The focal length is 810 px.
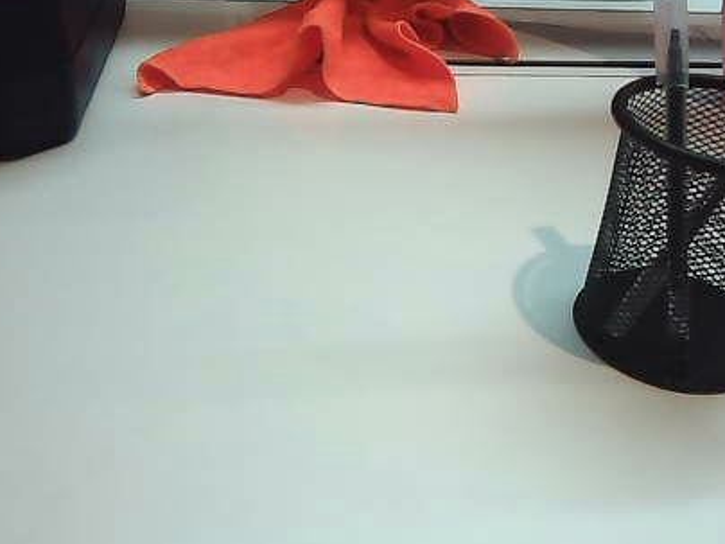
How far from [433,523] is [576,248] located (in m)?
0.187

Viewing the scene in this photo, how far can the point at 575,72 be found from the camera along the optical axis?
597mm

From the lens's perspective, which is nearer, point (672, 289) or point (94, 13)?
point (672, 289)

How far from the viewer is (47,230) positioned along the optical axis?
0.390 meters

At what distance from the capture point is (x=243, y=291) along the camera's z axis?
357 mm

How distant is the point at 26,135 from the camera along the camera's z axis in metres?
0.444

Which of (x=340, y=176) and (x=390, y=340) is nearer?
(x=390, y=340)

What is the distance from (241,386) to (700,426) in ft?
0.566

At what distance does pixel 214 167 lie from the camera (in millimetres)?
451

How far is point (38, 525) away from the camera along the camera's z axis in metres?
0.254

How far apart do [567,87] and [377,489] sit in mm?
392

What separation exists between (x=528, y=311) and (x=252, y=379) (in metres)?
0.124

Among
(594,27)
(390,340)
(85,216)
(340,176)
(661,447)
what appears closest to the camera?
(661,447)

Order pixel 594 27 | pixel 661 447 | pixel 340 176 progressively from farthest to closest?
1. pixel 594 27
2. pixel 340 176
3. pixel 661 447

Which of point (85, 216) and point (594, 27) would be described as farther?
point (594, 27)

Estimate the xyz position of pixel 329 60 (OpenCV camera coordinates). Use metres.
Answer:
(-0.021, -0.136, 0.531)

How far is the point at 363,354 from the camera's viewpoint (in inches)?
12.75

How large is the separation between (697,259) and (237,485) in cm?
17.9

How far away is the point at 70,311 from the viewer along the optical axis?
34.1cm

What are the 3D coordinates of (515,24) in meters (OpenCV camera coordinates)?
(0.128, -0.206, 0.679)

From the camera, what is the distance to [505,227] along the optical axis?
0.410m

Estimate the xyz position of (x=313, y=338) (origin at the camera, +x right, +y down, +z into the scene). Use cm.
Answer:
(-2.0, 2.7, 33.2)

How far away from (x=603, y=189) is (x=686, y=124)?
0.136 meters
